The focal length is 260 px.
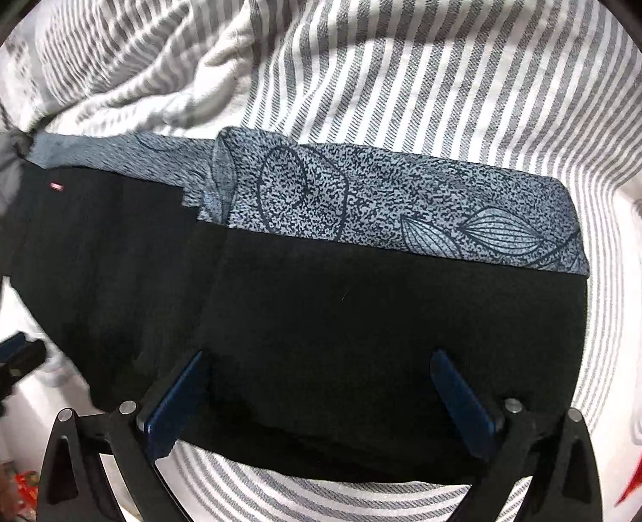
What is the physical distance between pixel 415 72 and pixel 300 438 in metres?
0.236

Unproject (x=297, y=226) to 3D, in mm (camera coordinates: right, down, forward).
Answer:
(-13, -19, 145)

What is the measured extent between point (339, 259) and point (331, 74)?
0.133m

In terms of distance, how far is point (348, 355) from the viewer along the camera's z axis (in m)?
0.127

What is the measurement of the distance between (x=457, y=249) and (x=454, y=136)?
3.61 inches

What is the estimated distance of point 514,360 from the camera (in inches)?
4.25

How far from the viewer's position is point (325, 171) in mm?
136

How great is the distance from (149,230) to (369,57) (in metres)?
0.193

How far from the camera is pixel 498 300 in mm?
119

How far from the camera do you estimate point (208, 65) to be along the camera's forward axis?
0.162 m

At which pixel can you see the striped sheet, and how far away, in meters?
(410, 70), 0.137 meters

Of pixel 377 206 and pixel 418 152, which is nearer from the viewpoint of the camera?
pixel 377 206

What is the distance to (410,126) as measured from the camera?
6.37 inches

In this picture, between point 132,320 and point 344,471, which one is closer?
point 344,471

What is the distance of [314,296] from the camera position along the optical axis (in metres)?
0.136

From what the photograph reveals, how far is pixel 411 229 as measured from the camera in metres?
0.133

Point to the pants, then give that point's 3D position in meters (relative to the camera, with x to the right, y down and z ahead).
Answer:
[389, 318], at (0.035, 0.028, 0.128)

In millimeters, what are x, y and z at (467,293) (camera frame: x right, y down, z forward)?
(77, 17, 124)

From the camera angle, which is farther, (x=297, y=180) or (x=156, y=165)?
(x=156, y=165)
